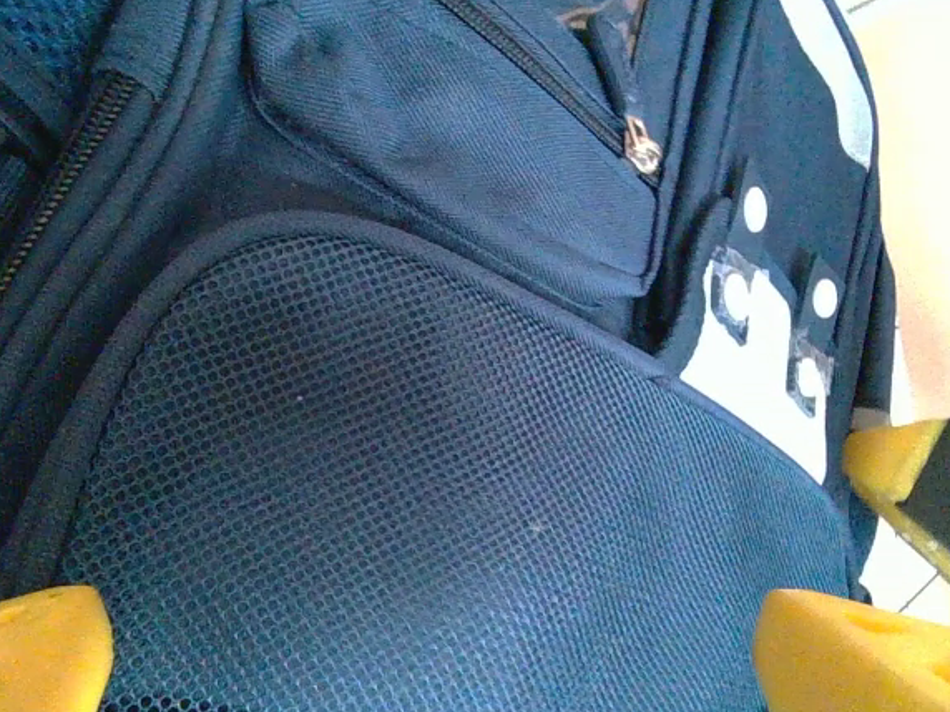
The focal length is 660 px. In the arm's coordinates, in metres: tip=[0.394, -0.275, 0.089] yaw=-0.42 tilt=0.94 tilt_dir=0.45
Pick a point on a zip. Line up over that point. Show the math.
Zip: at (118, 88)
Going straight down, the gripper lands at: (329, 605)
Gap right in the image: about -0.040 m
Gap up in the image: about 0.085 m
Image right, in the arm's axes = (cos(yaw), sin(yaw)) = (cos(-0.42), sin(-0.42)) = (0.913, -0.408)
Image up, in the arm's axes = (-sin(yaw), cos(yaw)) = (0.408, 0.913)
Move = gap right * image right + gap up * image up = -0.040 * (0.913, -0.408) + 0.085 * (0.408, 0.913) = (-0.002, 0.094) m
New position = tip + move = (0.394, -0.275) + (-0.002, 0.094) = (0.392, -0.181) m
Length of the move = sqrt((-0.002)^2 + 0.094^2) = 0.094 m
Lined up already (within 0.02 m)? 0.094 >= 0.02, so no
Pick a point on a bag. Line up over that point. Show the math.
Bag: at (417, 337)
Going straight down, the gripper lands at: (329, 605)
Gap right in the image: about 0.015 m
Gap up in the image: about 0.049 m
Image right, in the arm's axes = (cos(yaw), sin(yaw)) = (cos(-0.42), sin(-0.42)) = (0.913, -0.408)
Image up, in the arm's axes = (-sin(yaw), cos(yaw)) = (0.408, 0.913)
Move = gap right * image right + gap up * image up = 0.015 * (0.913, -0.408) + 0.049 * (0.408, 0.913) = (0.034, 0.039) m
New position = tip + move = (0.394, -0.275) + (0.034, 0.039) = (0.428, -0.236) m
Length of the move = sqrt(0.034^2 + 0.039^2) = 0.052 m
Lined up already (within 0.02 m)? 0.052 >= 0.02, so no
